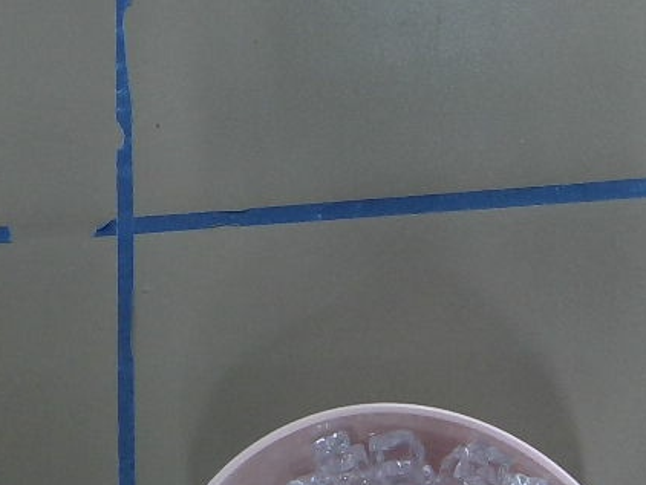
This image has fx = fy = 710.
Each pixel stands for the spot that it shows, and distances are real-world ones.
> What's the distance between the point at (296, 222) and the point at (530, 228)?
12.7 cm.
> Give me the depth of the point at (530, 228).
37.5 cm.
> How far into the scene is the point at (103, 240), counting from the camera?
41.5 cm.
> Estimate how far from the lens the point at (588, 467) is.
36.2 cm.
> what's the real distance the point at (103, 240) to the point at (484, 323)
22.1 cm.
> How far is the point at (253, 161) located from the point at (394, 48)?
10.2 cm.
